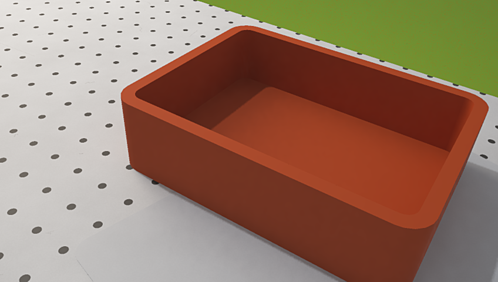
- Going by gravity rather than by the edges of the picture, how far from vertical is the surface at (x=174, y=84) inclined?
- 0°
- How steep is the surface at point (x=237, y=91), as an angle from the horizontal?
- 0°
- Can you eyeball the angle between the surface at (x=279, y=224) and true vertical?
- 0°
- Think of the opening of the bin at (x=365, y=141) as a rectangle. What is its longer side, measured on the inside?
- 180 millimeters
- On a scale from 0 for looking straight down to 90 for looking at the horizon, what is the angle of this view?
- 53°
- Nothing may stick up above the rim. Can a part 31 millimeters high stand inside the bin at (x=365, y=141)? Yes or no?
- yes
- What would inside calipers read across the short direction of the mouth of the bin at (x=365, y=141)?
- 129 millimeters
